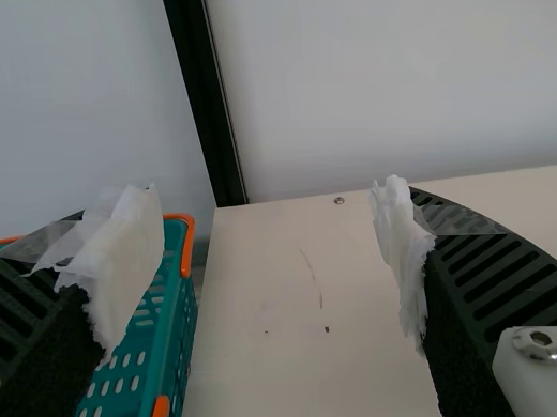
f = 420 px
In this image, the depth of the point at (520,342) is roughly 6.5 cm.
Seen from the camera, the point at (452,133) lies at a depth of 58.1 cm.
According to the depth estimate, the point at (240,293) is 45.3 cm from the camera.
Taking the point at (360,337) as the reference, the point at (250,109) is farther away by 16.8 cm.
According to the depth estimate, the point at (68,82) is 53.2 cm from the camera.
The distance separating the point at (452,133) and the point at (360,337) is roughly 34.3 cm.
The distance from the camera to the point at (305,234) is 51.5 cm.
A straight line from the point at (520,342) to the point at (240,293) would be 40.2 cm long.
